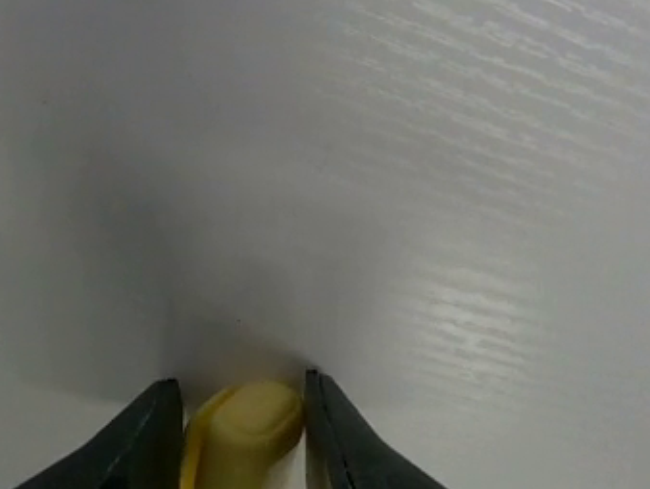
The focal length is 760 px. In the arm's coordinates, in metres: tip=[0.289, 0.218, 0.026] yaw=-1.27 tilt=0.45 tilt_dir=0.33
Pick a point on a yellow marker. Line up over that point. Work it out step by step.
Yellow marker: at (247, 432)
Going straight down, the gripper lands at: (242, 392)
Offset right in the picture ≈ 0.002 m
Offset up in the picture ≈ 0.000 m
Picture right, in the arm's axes = (cos(yaw), sin(yaw)) = (cos(-1.27), sin(-1.27)) = (0.296, -0.955)
Picture up, in the arm's axes = (-sin(yaw), cos(yaw)) = (0.955, 0.296)
Move = offset right × picture right + offset up × picture up = 0.002 × (0.296, -0.955) + 0.000 × (0.955, 0.296) = (0.001, -0.002) m
Goal = tip + move = (0.289, 0.218) + (0.001, -0.002) = (0.290, 0.216) m
Length of the move = √(0.001² + (-0.002)²) = 0.002 m
Lined up before moving (within 0.02 m)? 0.002 < 0.02, so yes
